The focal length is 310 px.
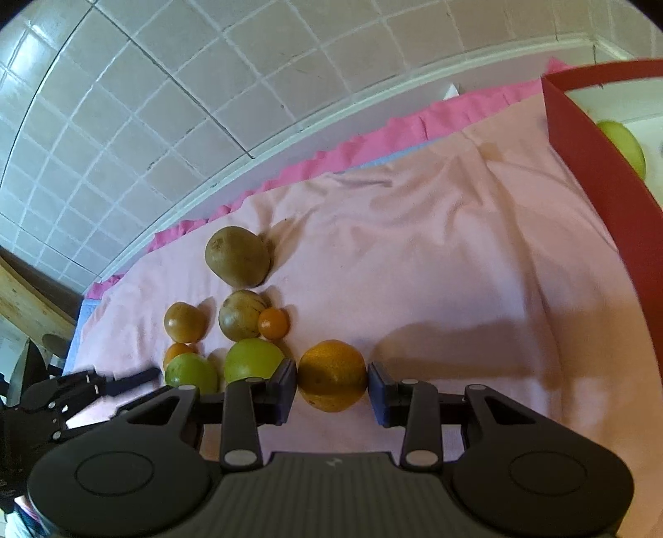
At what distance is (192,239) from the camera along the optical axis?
0.37m

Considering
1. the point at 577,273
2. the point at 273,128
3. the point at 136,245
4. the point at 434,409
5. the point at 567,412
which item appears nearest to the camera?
the point at 434,409

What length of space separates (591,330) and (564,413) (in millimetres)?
50

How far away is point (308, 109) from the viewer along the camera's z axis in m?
0.32

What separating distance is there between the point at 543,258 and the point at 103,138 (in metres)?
0.49

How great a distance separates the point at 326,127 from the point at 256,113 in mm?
86

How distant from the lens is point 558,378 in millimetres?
132

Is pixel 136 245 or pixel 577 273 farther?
pixel 136 245

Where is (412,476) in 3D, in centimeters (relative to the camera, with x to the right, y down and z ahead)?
(1.5, 3.5, 5.0)

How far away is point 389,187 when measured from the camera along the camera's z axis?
9.52 inches

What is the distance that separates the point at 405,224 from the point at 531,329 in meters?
0.12

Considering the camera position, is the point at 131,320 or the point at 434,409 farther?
the point at 131,320

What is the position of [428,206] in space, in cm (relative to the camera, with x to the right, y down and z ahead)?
(7.0, -6.4, 21.3)

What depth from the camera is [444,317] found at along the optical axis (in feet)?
0.61

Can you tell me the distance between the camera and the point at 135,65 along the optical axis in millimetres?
222

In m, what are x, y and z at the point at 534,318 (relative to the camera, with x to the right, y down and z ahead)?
(0.117, 0.014, 0.152)

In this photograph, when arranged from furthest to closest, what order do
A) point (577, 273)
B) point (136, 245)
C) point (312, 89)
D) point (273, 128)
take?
point (136, 245)
point (273, 128)
point (312, 89)
point (577, 273)

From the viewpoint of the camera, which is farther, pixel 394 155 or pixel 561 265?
pixel 394 155

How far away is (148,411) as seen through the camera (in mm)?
71

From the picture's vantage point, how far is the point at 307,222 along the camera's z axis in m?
0.28

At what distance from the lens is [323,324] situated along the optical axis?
23.0 centimetres

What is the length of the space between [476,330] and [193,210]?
1.336 feet

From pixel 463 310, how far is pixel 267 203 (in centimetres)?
22.5
